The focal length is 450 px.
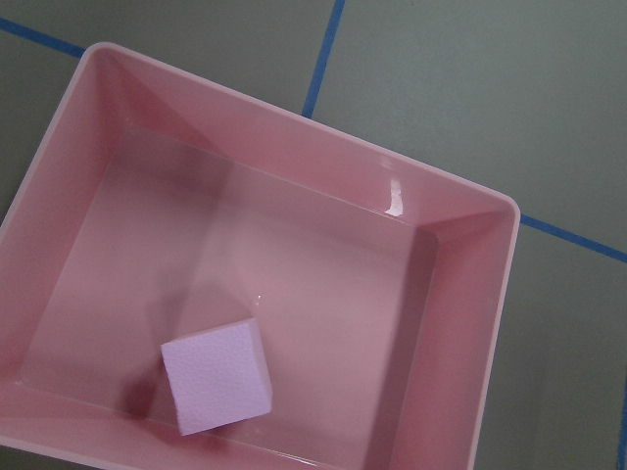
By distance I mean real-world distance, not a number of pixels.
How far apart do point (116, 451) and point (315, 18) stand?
40.8 cm

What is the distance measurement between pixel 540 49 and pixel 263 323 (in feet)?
1.407

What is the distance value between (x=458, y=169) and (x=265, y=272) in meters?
0.221

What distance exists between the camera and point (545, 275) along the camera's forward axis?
458mm

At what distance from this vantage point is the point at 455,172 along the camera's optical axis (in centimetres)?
45.6

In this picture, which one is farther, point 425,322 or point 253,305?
point 425,322

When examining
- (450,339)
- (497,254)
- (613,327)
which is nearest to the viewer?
(497,254)

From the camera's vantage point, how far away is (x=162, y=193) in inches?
15.11

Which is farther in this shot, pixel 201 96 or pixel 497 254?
pixel 497 254

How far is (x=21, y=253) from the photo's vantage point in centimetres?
28.8

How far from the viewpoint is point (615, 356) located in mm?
460

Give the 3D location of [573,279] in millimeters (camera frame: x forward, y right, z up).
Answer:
(465, 267, -44)

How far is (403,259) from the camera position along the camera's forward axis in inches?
16.60

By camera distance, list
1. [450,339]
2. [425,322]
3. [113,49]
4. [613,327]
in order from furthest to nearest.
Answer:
[613,327] → [425,322] → [450,339] → [113,49]

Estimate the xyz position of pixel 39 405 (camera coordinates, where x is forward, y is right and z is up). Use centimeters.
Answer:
(31.4, -19.0, -11.7)

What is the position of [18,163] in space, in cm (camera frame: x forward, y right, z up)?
(36.5, -23.8, 6.0)

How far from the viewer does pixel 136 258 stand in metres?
0.370

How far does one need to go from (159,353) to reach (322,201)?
0.189 metres

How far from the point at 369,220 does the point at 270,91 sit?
153 mm

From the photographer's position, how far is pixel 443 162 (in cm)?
45.5

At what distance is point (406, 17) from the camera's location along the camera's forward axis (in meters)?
0.475

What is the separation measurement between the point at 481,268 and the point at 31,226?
0.322m

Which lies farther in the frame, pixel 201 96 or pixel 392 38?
pixel 392 38
